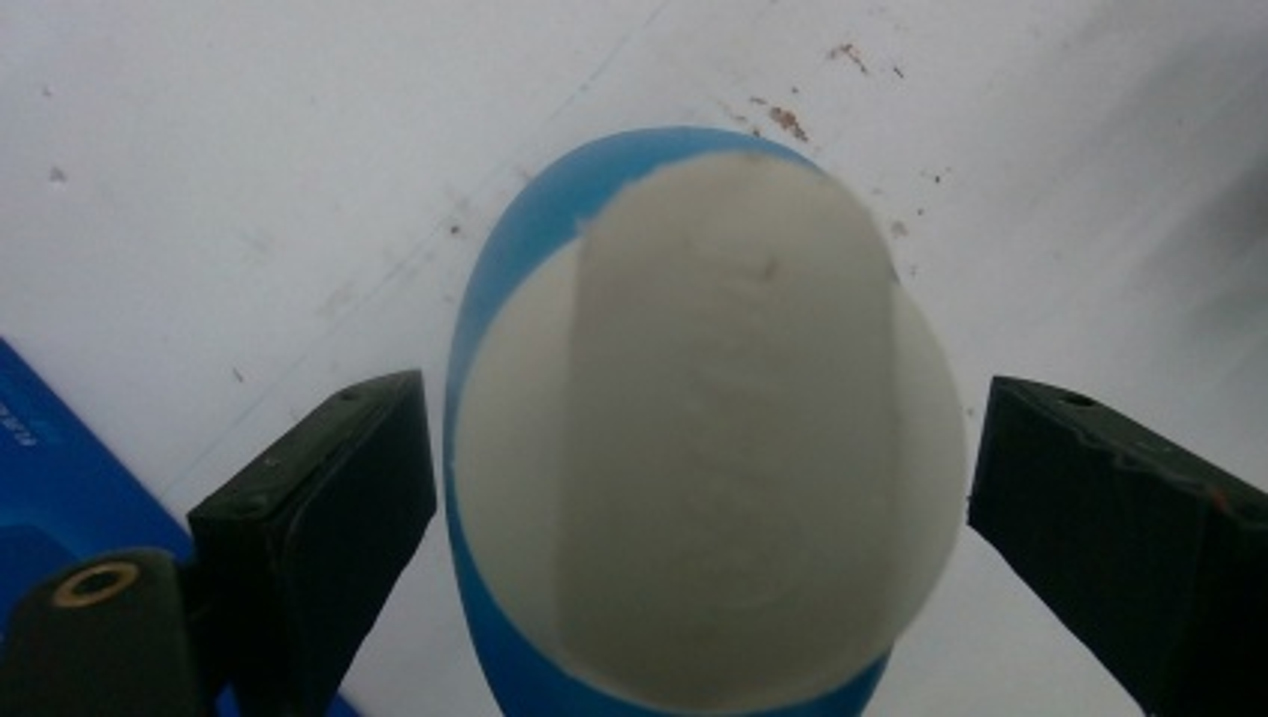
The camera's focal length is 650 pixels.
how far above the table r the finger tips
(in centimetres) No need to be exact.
The tips are 12 cm up.
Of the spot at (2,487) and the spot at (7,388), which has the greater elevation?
It's the spot at (2,487).
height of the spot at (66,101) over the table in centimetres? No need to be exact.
Its height is 0 cm.
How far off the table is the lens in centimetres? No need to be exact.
It's 23 cm up.
